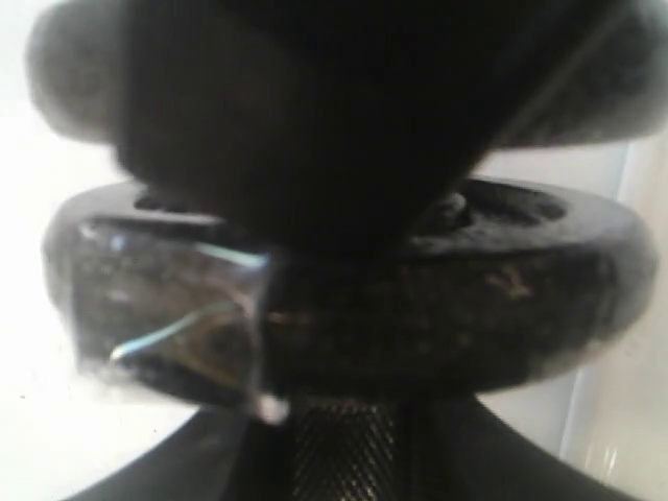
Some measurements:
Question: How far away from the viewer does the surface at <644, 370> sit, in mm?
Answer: 164mm

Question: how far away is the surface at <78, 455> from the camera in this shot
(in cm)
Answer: 20.8cm

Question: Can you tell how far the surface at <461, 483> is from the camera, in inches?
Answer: 2.4in

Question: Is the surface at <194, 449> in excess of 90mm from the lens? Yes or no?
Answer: no

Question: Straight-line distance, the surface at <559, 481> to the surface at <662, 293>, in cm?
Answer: 13.0cm

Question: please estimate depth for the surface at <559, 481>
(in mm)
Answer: 62mm

